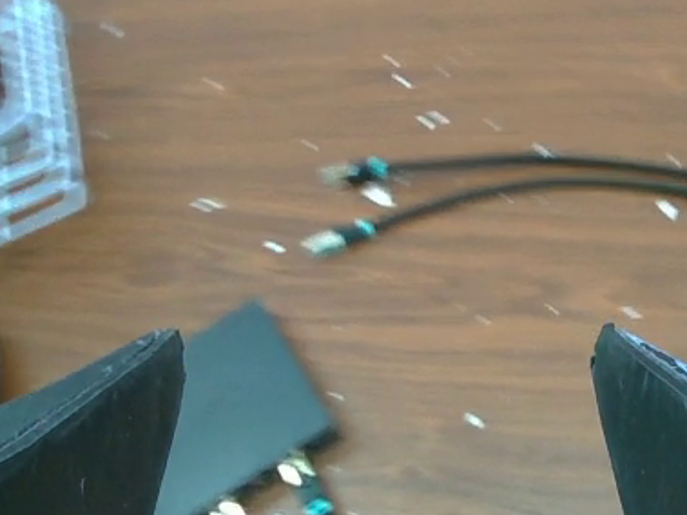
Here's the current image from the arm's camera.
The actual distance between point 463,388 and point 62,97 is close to 43.5 centimeters.
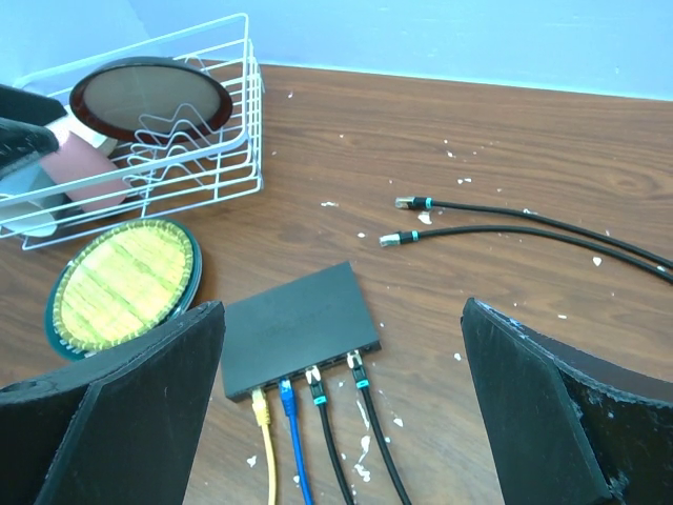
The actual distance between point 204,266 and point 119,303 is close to 10.6 centimeters.
